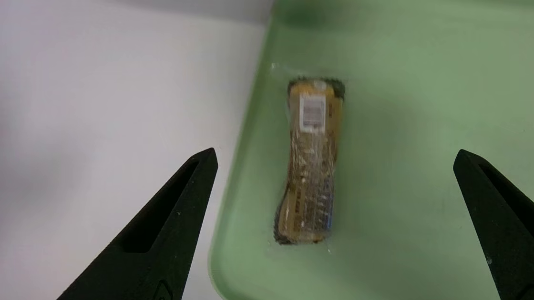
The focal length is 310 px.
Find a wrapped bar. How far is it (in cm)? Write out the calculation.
Pixel: (310, 162)
Endpoints: (301, 243), (317, 77)
Size in pixels = √((317 - 301)² + (243 - 77)²) = 167 px
Actual size ≈ 11.5 cm
Distance = focal length · actual size / size in pixels = 310 · 11.5 / 167 = 21.3 cm
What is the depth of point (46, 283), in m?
0.32
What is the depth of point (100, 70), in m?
0.30
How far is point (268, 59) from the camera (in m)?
0.25
